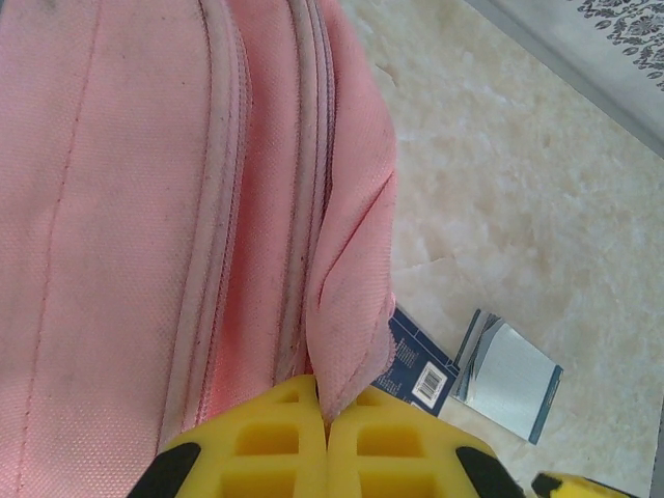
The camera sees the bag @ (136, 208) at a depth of 10.4 centimeters.
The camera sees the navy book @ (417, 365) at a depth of 36.8 centimeters.
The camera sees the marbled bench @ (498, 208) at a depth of 43.1 centimeters.
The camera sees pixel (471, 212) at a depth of 41.2 centimeters.
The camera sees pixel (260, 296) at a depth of 10.5 centimeters.
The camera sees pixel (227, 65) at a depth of 10.8 centimeters.
